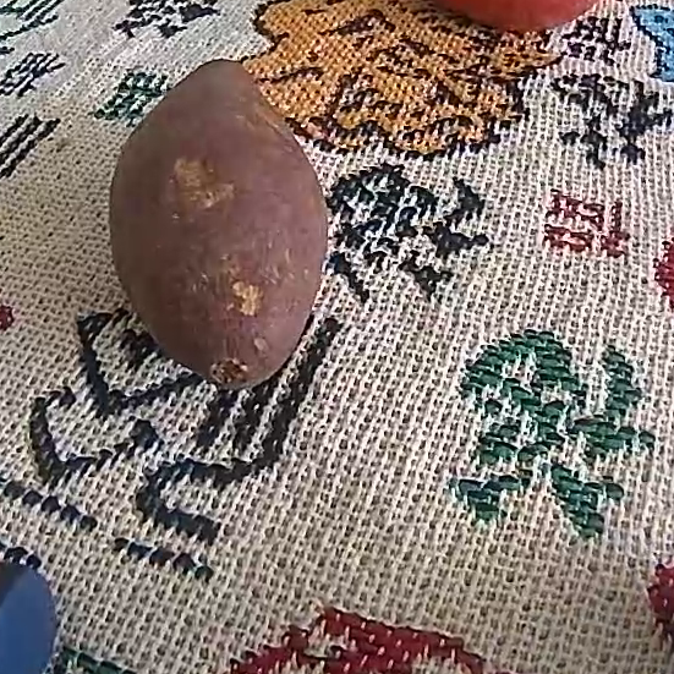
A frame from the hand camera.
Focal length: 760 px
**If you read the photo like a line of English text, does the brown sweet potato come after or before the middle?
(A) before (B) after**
A

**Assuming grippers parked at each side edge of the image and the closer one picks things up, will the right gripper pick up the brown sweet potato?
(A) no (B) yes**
A

